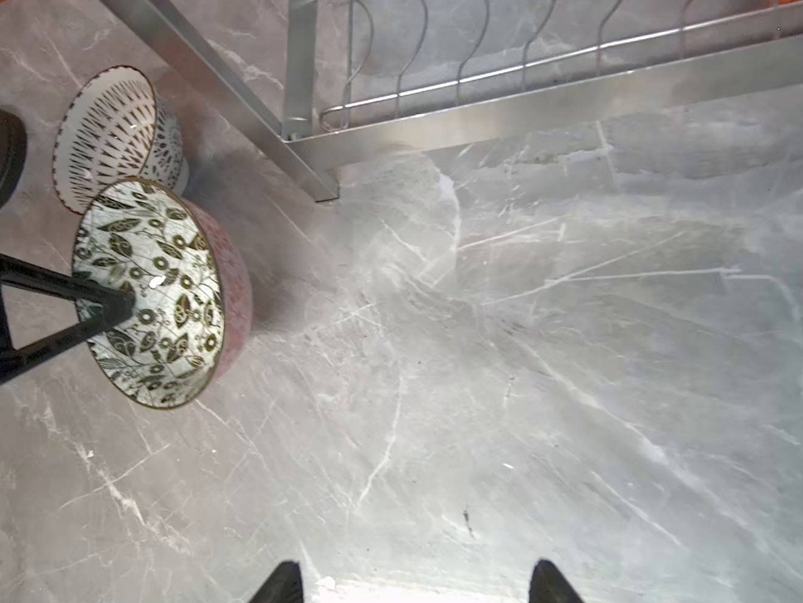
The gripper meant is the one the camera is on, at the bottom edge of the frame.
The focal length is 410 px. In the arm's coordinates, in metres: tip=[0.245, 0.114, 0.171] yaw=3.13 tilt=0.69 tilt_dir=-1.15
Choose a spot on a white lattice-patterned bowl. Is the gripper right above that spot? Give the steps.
White lattice-patterned bowl: at (108, 137)
Spot straight below the gripper: (508, 484)
Error right in the image ≈ -0.324 m
Error up in the image ≈ 0.256 m
Image right, in the arm's axes = (cos(yaw), sin(yaw)) = (cos(3.13), sin(3.13)) = (-1.000, 0.012)
Image up, in the arm's axes = (-sin(yaw), cos(yaw)) = (-0.012, -1.000)
Move = error right × image right + error up × image up = -0.324 × (-1.000, 0.012) + 0.256 × (-0.012, -1.000) = (0.321, -0.260) m
Goal = tip + move = (0.245, 0.114) + (0.321, -0.260) = (0.566, -0.146) m
Length of the move = √(0.321² + (-0.260)²) = 0.413 m
Lined up (within 0.02 m)? 0.413 ≥ 0.02, so no
